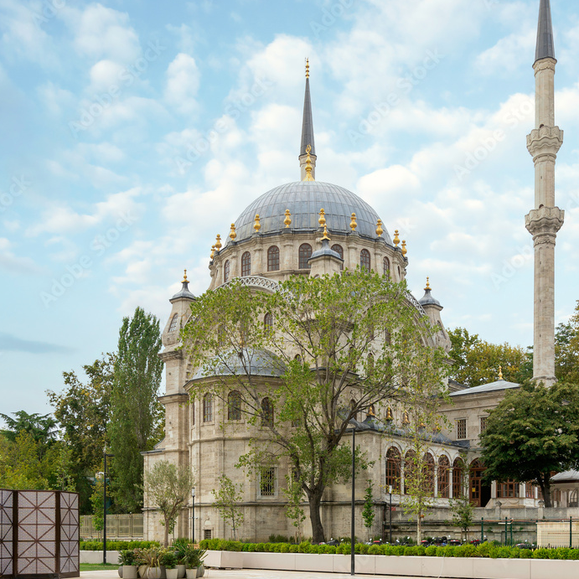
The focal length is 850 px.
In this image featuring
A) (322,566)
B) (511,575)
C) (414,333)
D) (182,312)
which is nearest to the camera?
(511,575)

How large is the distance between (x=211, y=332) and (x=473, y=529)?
13990mm

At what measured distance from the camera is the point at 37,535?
87.7 ft

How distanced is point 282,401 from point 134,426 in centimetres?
1505

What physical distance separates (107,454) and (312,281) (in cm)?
2415

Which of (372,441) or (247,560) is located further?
(372,441)

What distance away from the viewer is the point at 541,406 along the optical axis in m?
40.2

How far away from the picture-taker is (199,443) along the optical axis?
142 feet

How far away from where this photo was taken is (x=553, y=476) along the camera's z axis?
41.3 metres

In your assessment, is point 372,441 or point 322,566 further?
point 372,441

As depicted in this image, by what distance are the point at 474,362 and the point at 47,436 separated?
33.5 m

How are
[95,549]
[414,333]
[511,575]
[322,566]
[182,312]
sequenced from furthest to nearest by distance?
[182,312] → [95,549] → [414,333] → [322,566] → [511,575]

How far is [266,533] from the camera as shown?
41.8 metres

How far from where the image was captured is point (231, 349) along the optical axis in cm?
4298

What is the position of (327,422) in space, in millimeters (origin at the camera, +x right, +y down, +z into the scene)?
(1612, 5686, 36564)

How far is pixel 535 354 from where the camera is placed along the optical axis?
45405 millimetres

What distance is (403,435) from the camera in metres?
43.2

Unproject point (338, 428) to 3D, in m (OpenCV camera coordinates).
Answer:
(2.38, 6.68, 41.15)

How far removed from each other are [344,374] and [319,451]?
3382 millimetres

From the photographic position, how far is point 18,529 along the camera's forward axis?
85.8ft

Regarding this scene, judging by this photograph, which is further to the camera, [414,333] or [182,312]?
[182,312]

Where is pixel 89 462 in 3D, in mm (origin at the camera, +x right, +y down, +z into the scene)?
(-13662, 11774, 58762)

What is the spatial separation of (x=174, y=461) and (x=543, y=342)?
2117cm
